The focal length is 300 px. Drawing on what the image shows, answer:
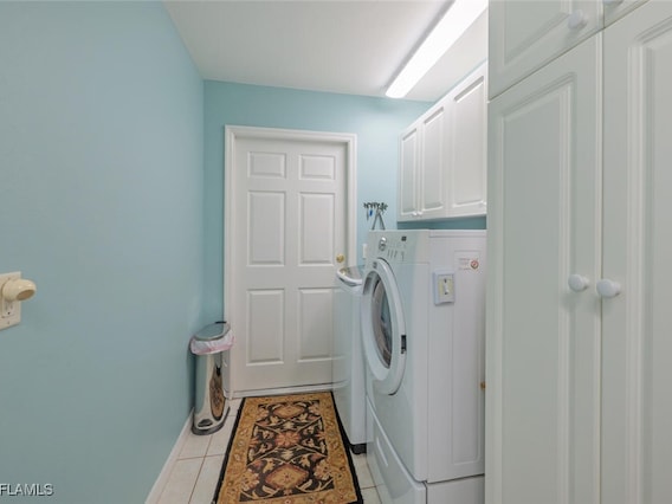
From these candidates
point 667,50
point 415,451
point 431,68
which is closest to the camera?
point 667,50

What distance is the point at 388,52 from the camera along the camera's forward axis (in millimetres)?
1971

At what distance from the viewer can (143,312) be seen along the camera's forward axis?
1.39m

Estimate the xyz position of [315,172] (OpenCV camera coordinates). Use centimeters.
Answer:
(-17, -69, 261)

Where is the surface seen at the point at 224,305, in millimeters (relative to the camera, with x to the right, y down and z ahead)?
(-888, 431, 2464)

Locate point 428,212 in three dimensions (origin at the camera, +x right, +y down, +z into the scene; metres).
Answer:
(0.65, -0.28, 2.07)

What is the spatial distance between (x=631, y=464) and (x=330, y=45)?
2.29 m

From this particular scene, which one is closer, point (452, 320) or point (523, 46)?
point (523, 46)

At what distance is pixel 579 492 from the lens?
628 millimetres

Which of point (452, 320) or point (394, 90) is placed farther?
point (394, 90)

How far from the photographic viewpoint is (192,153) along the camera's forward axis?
83.7 inches

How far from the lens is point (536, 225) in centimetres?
72

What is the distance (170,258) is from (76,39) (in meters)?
1.04

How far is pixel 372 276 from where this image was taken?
152 cm

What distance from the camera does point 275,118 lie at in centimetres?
249

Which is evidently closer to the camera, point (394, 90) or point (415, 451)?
point (415, 451)

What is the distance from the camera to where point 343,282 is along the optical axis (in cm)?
189

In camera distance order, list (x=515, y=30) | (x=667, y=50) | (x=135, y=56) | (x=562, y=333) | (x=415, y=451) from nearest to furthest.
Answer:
(x=667, y=50) → (x=562, y=333) → (x=515, y=30) → (x=415, y=451) → (x=135, y=56)

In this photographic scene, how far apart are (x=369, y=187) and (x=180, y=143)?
145cm

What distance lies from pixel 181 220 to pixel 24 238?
115 cm

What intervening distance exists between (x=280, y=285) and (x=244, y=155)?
3.69 feet

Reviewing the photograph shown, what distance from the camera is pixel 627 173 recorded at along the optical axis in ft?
1.73

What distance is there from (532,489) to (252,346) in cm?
218
